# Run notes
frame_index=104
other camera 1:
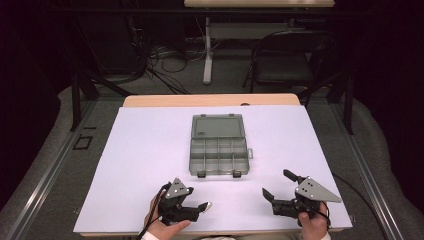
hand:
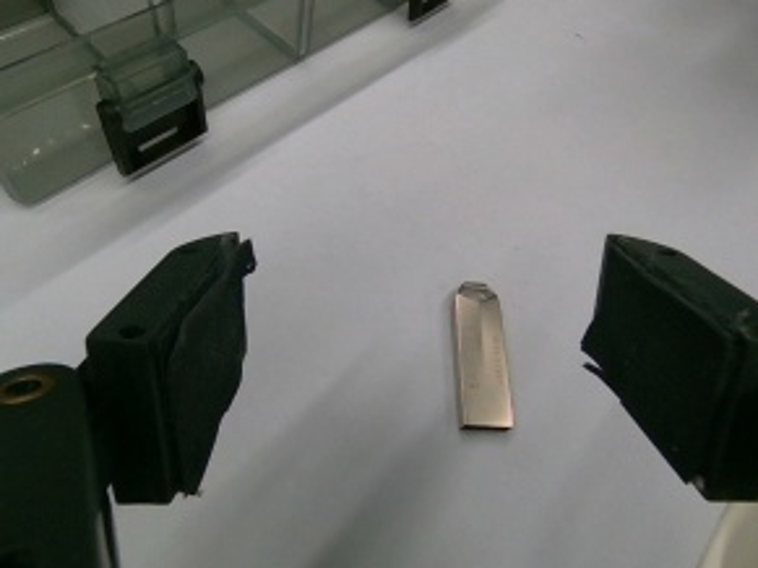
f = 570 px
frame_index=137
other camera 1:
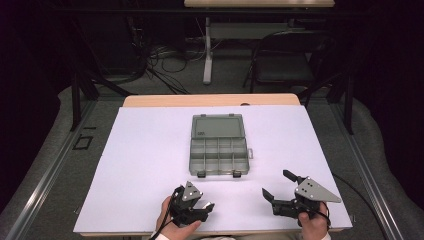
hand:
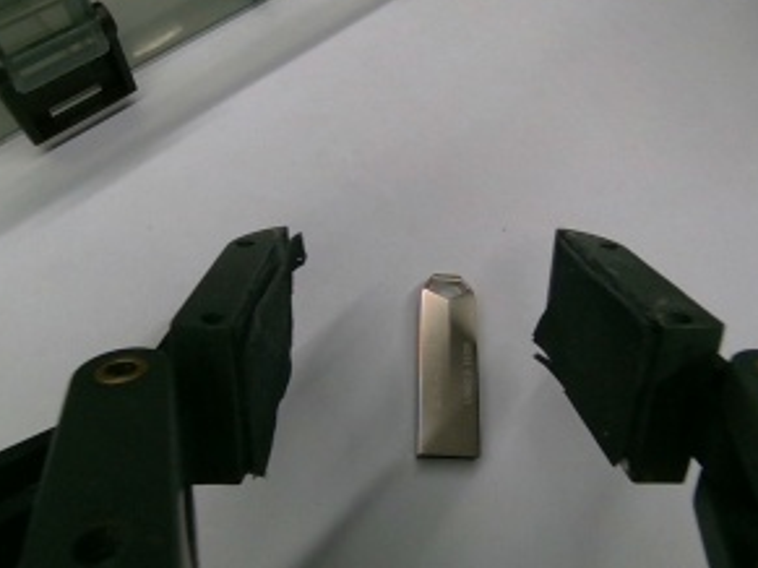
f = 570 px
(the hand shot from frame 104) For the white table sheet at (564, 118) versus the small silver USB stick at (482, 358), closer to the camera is the small silver USB stick.
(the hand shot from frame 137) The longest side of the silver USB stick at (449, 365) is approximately four centimetres.
